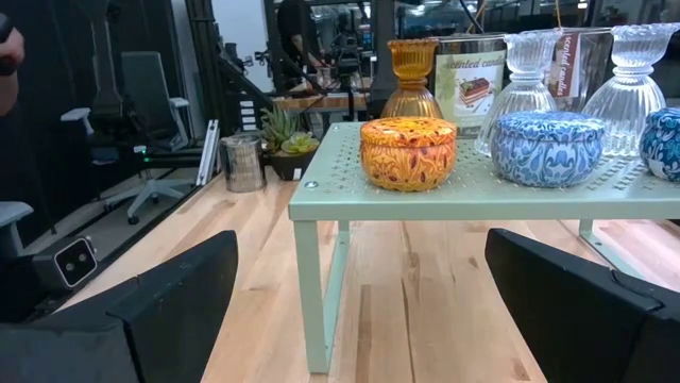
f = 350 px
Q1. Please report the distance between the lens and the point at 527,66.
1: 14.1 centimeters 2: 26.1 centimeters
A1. 2: 26.1 centimeters

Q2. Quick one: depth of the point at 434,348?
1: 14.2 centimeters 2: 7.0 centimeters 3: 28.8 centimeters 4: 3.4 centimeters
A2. 3: 28.8 centimeters

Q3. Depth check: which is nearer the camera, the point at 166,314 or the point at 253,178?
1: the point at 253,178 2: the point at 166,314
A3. 2: the point at 166,314

